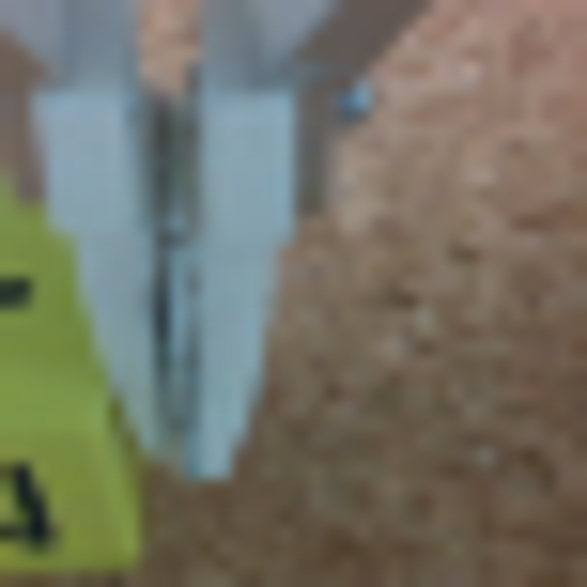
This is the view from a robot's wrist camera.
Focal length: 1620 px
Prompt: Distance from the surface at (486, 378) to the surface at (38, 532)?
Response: In the real scene, the surface at (38, 532) and the surface at (486, 378) are separated by 0.060 meters, point to point.

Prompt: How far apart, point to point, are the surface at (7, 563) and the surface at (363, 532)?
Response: Straight-line distance, the surface at (7, 563) to the surface at (363, 532): 0.042 meters.

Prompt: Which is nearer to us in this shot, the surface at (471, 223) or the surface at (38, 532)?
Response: Between the surface at (471, 223) and the surface at (38, 532), the one that comes first in depth is the surface at (38, 532).

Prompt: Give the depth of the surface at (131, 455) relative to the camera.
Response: Looking through the camera, the surface at (131, 455) is about 0.193 meters away.

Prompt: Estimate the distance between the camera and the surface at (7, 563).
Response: The distance between the lens and the surface at (7, 563) is 0.183 meters.

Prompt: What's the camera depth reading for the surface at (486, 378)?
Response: Measured from the camera, the surface at (486, 378) is 0.202 meters away.

